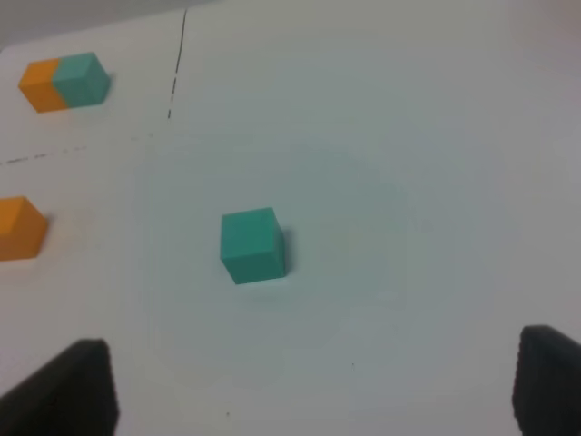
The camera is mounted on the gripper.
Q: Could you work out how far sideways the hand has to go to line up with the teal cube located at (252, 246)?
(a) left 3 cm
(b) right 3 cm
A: a
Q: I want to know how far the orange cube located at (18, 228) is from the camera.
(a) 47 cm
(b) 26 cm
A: a
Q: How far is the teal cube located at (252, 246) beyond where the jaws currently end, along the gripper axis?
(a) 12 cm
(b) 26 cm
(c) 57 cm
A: b
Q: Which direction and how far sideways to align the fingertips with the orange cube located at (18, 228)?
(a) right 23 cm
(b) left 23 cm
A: b
